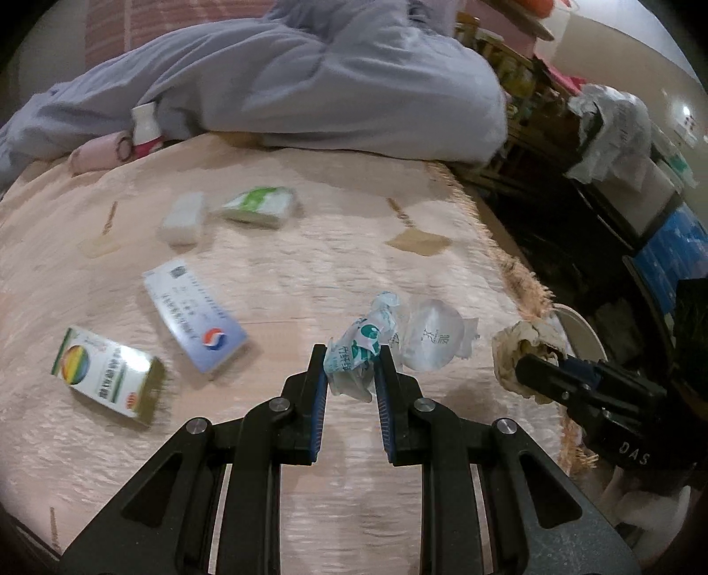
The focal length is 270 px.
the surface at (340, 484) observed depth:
5 inches
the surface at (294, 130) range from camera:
12 inches
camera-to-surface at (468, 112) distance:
11 inches
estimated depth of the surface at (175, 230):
9 inches
